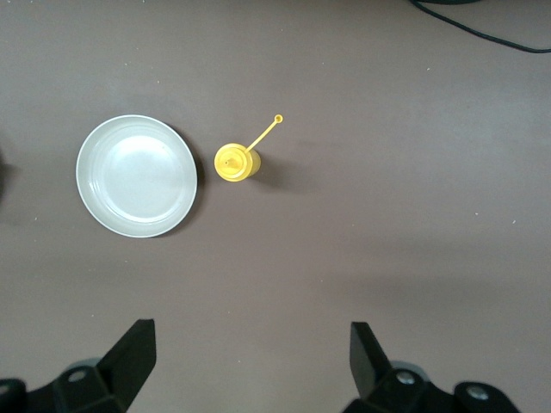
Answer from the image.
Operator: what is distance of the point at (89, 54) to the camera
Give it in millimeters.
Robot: 536 millimeters
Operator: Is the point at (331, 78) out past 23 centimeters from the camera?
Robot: yes
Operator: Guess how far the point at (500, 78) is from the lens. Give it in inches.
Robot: 20.6 inches
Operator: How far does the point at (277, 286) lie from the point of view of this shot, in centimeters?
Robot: 58.2 centimeters
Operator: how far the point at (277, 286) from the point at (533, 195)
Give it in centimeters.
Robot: 45.4 centimeters
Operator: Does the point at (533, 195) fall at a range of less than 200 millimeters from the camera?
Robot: no
